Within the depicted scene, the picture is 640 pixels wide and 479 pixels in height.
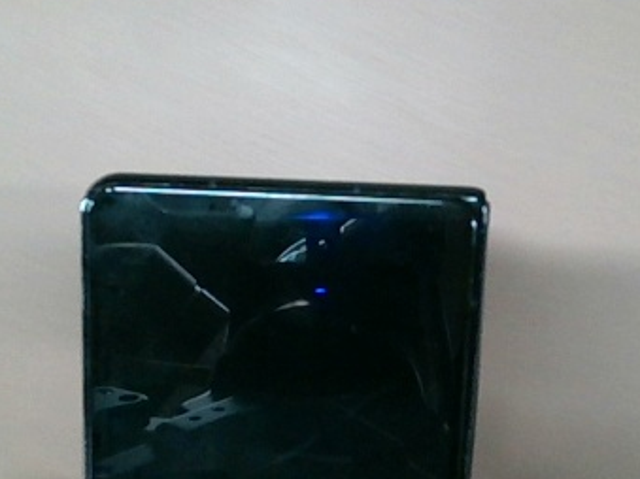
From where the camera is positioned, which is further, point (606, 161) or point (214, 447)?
point (606, 161)

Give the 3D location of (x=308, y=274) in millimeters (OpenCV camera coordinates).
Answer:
(-2, 6, 121)

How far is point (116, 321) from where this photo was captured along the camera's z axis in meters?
0.125

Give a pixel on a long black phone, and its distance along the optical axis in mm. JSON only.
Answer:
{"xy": [286, 425], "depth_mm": 123}

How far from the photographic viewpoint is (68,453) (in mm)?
201

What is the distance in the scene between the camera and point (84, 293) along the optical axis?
127 mm

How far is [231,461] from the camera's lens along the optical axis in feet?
0.407

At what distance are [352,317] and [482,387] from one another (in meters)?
0.088

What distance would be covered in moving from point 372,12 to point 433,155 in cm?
3.9

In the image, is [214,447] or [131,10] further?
[131,10]

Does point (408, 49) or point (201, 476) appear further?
point (408, 49)

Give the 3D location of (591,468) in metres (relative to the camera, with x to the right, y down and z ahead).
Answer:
(0.074, 0.062, 0.195)

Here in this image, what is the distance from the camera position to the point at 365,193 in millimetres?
119

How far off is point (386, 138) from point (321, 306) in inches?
3.15

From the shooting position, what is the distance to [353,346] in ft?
0.395

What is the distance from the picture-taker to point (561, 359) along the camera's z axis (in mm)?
193

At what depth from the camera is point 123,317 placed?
125 mm

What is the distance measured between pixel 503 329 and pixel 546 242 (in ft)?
0.083
